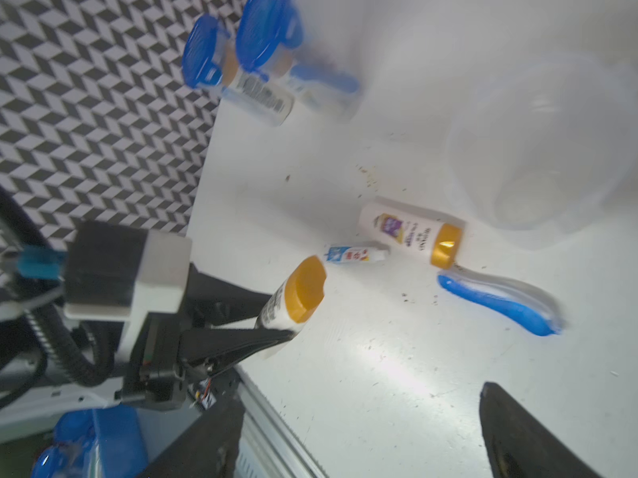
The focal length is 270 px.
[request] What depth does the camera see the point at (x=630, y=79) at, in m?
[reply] About 0.196 m.
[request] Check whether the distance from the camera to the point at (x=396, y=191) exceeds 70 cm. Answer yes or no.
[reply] No.
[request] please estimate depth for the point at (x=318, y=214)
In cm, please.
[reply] About 39.9 cm.
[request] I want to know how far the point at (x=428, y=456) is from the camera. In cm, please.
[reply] About 25.1 cm.
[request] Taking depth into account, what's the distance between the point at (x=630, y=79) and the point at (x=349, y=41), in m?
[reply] About 0.333 m.
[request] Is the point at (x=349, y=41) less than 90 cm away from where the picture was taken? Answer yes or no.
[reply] Yes.
